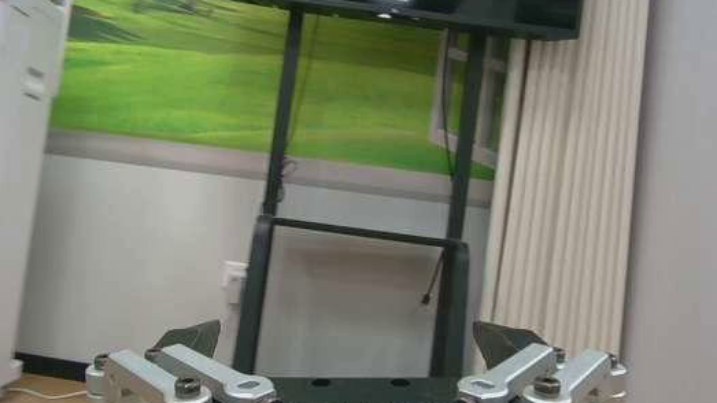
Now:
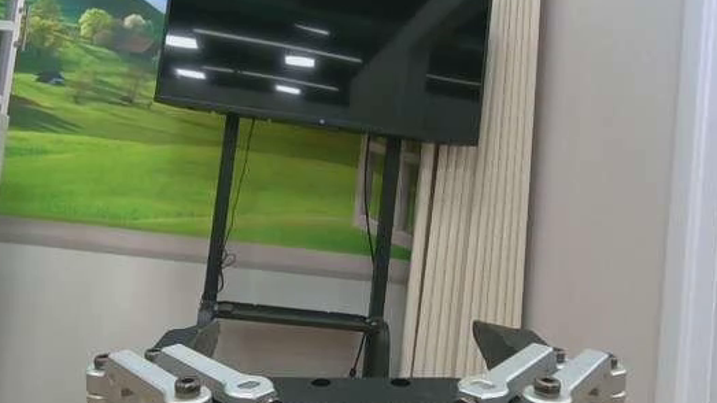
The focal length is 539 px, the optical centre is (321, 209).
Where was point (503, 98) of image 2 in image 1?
out of view
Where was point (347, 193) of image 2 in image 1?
[423, 105]
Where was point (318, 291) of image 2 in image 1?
[389, 213]
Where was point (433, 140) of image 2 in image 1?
[525, 34]
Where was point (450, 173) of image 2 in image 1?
[543, 76]
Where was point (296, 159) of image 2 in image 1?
[366, 67]
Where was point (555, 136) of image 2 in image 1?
[678, 26]
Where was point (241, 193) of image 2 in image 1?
[306, 105]
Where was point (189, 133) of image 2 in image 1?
[251, 41]
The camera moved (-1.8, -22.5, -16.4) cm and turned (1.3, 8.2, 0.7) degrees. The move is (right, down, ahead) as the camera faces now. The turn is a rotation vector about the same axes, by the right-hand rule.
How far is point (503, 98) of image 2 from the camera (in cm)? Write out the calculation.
Same point in image 1: out of view, so can't triangulate
Depth ≈ 174.4 cm
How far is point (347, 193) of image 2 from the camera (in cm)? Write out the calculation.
Same point in image 1: (423, 105)
Lens distortion: small
Corrected for the turn = (423, 105) rotated by (-1.3, -8.2, -0.7) degrees = (343, 118)
Parallax in y = 118 - 193 = -75 px
Pixels from centre = 118 - 209 = -91 px
Depth = (focal length · move down - pixels from centre · move ahead) / parallax = (539 · (-22.5) - (-91) · (-16.4)) / (-75) = (-12127.5 - 1492.4) / (-75) = -13619.9 / (-75) = 181.6 cm
